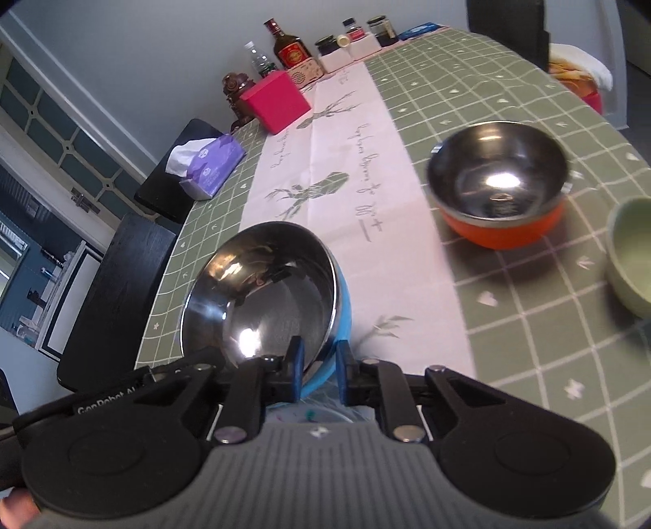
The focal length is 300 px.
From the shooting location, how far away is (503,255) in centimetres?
23.5

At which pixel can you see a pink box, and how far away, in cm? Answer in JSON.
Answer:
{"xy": [275, 102], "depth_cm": 62.2}

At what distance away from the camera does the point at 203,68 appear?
835 mm

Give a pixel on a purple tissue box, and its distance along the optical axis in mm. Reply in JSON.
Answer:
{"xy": [212, 165], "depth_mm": 633}

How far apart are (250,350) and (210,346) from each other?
28mm

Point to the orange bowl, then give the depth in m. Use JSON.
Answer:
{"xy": [501, 183], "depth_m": 0.232}

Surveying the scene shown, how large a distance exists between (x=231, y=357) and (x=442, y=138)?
0.37m

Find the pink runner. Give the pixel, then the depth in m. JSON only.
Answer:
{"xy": [346, 171], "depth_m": 0.426}

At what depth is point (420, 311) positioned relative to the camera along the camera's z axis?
25.2 centimetres

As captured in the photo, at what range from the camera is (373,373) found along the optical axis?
0.10 m

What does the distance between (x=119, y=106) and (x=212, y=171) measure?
80.2 centimetres

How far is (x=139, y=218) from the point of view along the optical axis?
1.991 feet

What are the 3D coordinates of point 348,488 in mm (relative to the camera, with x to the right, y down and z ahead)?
(5, 36, 42)

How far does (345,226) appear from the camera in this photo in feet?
1.18

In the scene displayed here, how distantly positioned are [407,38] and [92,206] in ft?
6.41

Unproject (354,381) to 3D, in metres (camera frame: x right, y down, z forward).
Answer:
(0.011, 0.034, 0.093)

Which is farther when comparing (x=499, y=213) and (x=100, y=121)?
(x=100, y=121)

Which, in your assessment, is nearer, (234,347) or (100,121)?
(234,347)

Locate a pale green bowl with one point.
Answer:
[631, 252]

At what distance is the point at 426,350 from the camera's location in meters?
0.23

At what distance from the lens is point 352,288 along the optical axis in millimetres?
305
